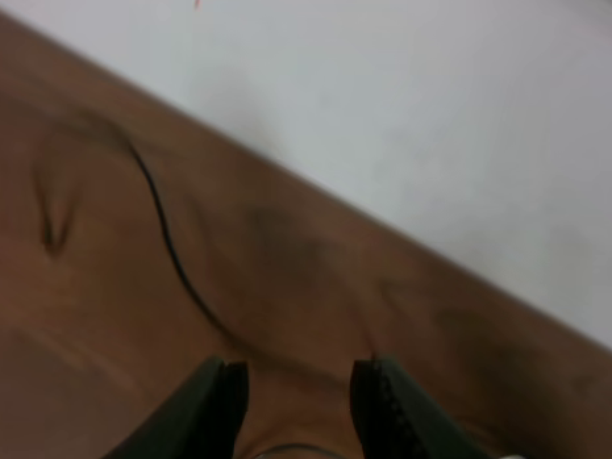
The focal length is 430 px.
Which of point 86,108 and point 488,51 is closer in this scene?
point 488,51

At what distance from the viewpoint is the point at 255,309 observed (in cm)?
49.8

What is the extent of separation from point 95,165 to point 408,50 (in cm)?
38.4

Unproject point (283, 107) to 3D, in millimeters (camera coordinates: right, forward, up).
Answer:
(-29, 540, 155)

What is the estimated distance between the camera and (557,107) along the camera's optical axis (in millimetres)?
428

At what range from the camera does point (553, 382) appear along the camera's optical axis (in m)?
0.611

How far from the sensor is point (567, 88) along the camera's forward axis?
411 millimetres

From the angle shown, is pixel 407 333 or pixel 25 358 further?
pixel 407 333

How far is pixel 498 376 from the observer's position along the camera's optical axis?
57.9 centimetres

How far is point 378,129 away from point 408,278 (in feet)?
0.711

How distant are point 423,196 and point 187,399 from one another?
21.15 inches

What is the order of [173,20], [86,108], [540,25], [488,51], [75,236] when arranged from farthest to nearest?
[86,108] > [173,20] > [75,236] > [488,51] > [540,25]

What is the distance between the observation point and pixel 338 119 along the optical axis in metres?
0.525

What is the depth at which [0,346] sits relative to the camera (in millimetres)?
388

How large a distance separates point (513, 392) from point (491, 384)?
0.037 metres

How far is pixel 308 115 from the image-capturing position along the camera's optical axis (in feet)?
1.762

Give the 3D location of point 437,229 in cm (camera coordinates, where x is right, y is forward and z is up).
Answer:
(18.7, 61.1, 0.0)

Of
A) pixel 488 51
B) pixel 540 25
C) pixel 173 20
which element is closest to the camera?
pixel 540 25

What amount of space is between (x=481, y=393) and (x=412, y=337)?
114 millimetres

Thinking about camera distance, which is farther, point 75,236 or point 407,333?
point 407,333

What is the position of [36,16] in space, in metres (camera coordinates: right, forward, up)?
(-0.363, 0.563, 0.287)

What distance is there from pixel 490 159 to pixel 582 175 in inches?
3.85

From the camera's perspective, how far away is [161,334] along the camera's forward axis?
17.53 inches
